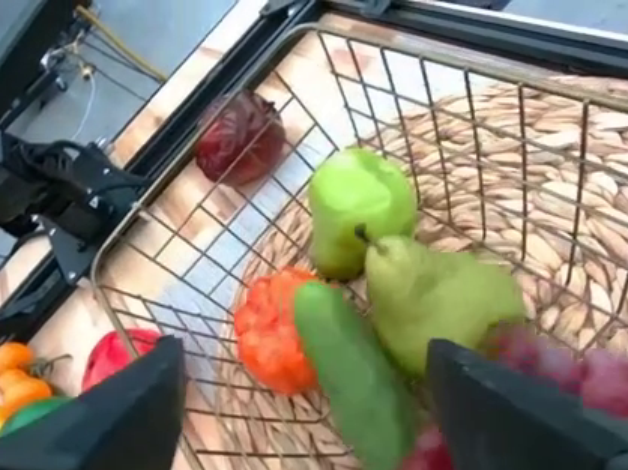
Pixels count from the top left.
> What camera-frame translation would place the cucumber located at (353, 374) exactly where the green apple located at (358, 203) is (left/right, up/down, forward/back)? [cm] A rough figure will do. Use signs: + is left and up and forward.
-1, 10, 5
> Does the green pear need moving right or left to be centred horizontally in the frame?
left
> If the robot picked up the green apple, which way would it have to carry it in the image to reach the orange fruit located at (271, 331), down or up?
down
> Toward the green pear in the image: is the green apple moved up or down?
down
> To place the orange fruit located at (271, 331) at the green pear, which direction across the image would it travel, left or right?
right
